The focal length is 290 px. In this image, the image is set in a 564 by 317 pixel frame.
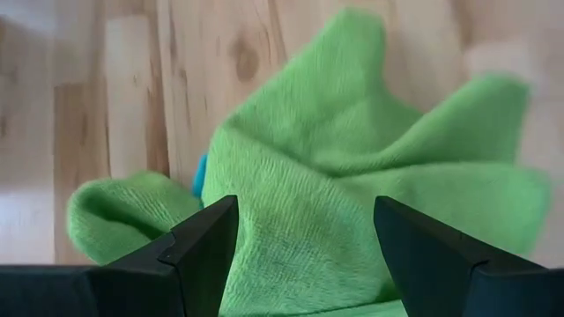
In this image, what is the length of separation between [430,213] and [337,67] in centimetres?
10.0

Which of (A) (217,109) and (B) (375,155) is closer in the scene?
(B) (375,155)

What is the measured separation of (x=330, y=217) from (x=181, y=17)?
197mm

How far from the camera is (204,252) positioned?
0.230ft

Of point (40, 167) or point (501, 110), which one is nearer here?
point (501, 110)

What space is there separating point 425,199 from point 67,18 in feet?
0.988

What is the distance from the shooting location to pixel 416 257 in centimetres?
8.0

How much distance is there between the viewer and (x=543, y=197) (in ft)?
0.502

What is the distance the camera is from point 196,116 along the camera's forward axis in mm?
211

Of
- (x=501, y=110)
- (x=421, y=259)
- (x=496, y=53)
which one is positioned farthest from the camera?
(x=496, y=53)

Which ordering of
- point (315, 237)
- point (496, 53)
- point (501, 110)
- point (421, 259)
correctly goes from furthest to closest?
point (496, 53) > point (501, 110) > point (315, 237) > point (421, 259)

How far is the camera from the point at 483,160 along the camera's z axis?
166mm

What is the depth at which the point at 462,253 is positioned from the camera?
6.5 centimetres

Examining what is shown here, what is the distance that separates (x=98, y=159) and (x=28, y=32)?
0.130 meters

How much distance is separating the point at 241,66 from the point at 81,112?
129mm

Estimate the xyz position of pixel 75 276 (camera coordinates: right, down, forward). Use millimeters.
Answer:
(-25, 14, 34)

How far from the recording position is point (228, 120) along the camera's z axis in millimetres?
176

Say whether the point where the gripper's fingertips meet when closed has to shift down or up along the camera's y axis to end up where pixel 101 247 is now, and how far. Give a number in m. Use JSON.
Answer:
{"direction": "down", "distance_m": 0.028}

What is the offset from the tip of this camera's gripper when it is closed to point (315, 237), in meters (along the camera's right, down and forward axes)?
(0.006, 0.018, 0.031)

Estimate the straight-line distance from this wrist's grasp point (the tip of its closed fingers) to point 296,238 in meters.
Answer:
0.036

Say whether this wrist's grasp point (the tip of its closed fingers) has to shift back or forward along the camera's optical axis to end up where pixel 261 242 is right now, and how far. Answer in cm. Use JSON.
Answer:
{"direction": "forward", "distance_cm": 2.9}

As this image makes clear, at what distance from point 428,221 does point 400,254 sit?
14mm

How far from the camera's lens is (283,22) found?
219 mm

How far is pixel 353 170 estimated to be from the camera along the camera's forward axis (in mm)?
156

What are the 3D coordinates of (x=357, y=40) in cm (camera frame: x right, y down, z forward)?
(4.6, -7.6, 17.9)

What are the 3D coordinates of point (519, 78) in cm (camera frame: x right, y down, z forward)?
(16.6, -5.8, 19.9)

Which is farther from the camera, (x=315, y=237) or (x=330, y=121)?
(x=330, y=121)
